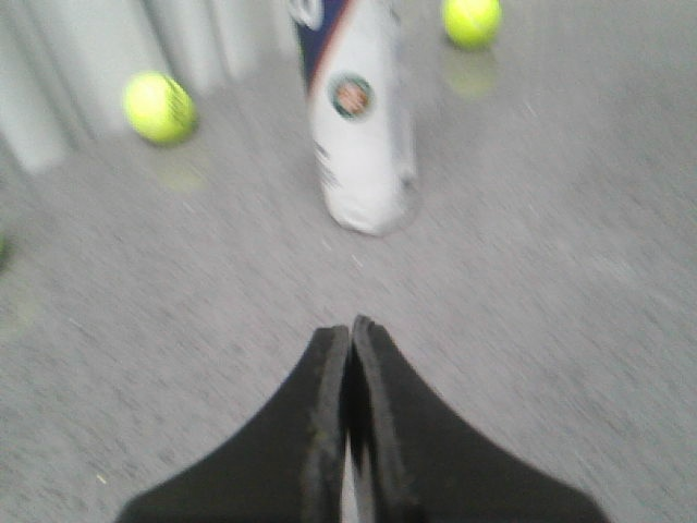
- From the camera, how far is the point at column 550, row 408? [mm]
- The point at column 550, row 408 sits 291 millimetres from the camera.
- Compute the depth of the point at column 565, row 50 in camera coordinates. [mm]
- The depth of the point at column 565, row 50 is 616 millimetres.
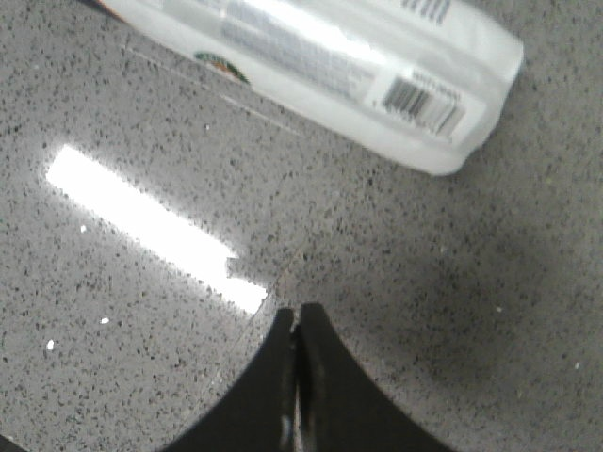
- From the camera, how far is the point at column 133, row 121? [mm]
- The point at column 133, row 121 sits 253 millimetres from the camera.
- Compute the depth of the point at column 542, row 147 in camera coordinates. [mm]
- The depth of the point at column 542, row 147 is 255 millimetres.
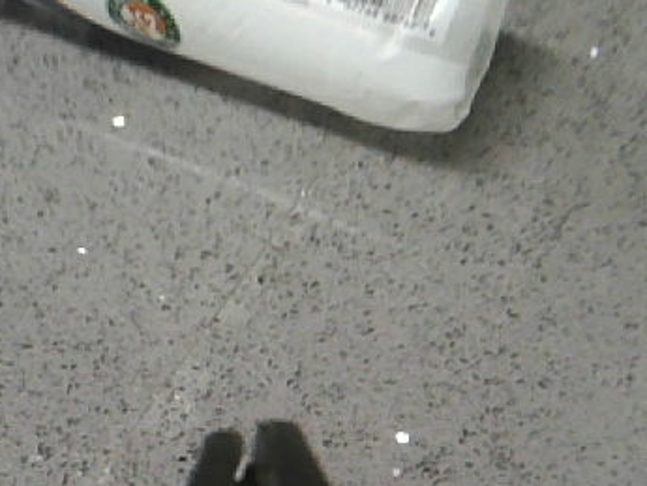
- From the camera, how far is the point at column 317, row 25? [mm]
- The point at column 317, row 25 sits 301 millimetres from the camera.
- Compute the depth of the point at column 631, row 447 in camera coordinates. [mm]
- The depth of the point at column 631, row 447 is 286 millimetres.
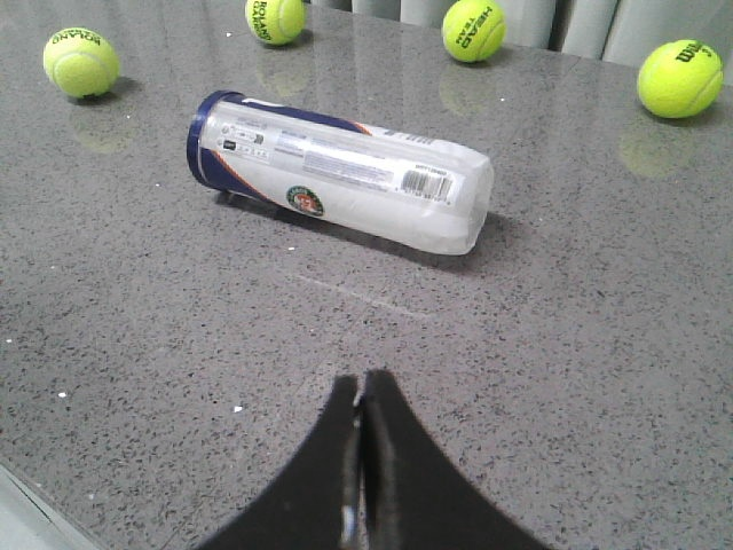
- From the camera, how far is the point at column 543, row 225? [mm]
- The point at column 543, row 225 sits 417 millimetres from the camera.
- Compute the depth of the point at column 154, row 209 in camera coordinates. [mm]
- The depth of the point at column 154, row 209 is 447 millimetres.
